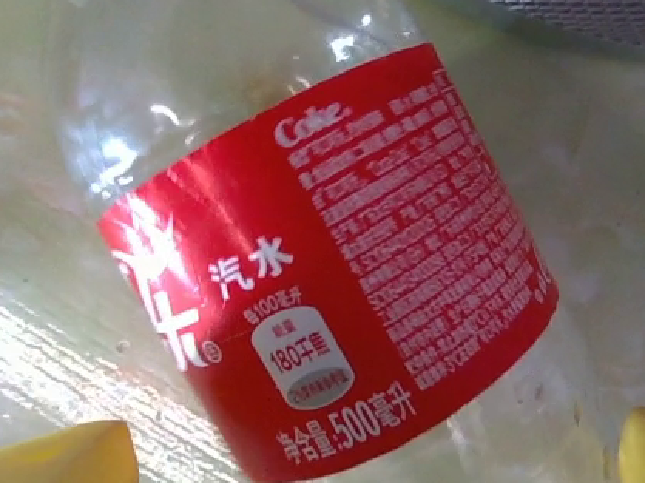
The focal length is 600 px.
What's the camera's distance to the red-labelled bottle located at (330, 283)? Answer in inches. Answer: 3.2
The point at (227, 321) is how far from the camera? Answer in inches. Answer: 3.3
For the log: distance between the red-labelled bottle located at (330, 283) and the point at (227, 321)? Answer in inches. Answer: 0.6
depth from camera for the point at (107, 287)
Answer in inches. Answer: 5.6
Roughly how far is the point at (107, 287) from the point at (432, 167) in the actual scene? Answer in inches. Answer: 3.5
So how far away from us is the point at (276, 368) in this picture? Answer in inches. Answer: 3.3
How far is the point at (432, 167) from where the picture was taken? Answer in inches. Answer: 3.3
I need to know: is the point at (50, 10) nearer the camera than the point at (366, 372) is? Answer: no
